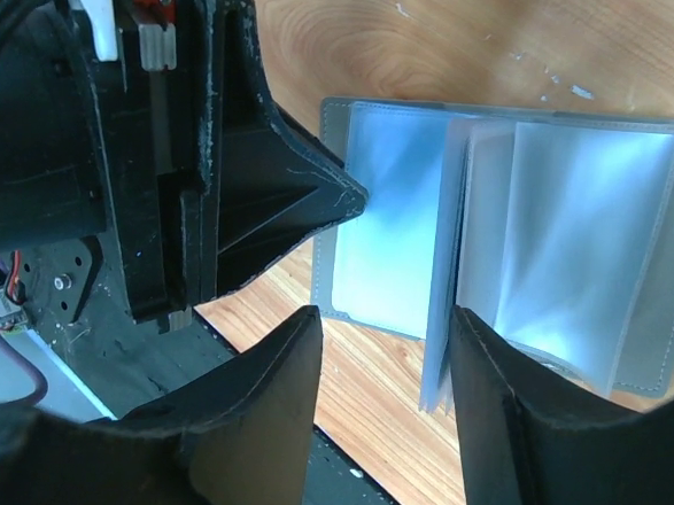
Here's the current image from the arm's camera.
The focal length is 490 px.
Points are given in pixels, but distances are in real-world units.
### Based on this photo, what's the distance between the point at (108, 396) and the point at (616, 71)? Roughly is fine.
About 357 millimetres.

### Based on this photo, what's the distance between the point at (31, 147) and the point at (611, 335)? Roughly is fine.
About 191 millimetres.

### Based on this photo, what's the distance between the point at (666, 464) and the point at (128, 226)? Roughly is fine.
About 117 millimetres.

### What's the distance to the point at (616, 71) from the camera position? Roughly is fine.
About 166 millimetres.

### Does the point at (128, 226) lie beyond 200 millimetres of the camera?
Nope.

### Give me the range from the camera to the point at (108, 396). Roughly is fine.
About 354 millimetres.

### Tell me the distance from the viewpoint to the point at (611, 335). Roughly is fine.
About 178 millimetres.

